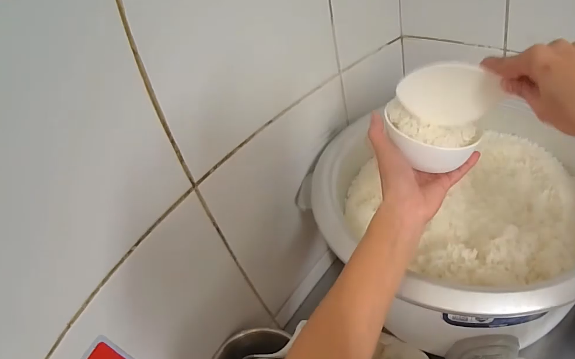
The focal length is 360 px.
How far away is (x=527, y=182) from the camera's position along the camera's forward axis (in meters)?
0.480

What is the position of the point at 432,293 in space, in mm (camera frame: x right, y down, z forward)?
(139, 110, 313)

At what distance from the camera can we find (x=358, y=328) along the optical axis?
0.271 meters

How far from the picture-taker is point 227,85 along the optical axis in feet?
1.602

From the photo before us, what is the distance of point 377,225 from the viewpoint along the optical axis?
1.056 ft

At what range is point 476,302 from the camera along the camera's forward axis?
0.291 m

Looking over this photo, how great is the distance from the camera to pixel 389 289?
0.292 metres

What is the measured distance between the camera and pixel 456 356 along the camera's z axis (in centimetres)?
38.7

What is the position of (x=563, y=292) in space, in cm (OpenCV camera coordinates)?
(27.3, 10.7, 26.6)

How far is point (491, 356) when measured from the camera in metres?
0.370

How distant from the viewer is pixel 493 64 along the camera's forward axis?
0.812 ft
